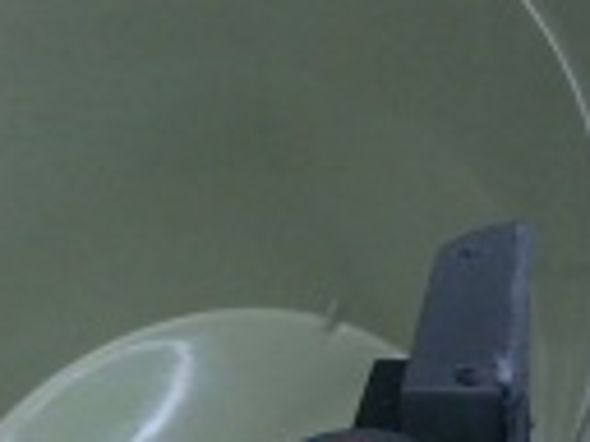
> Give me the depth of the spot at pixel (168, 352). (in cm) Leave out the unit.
25.4
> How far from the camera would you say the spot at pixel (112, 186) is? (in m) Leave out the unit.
0.245
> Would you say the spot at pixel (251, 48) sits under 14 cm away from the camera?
Nope
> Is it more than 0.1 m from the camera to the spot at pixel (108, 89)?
Yep
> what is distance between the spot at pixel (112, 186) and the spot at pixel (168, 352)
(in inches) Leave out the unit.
1.6
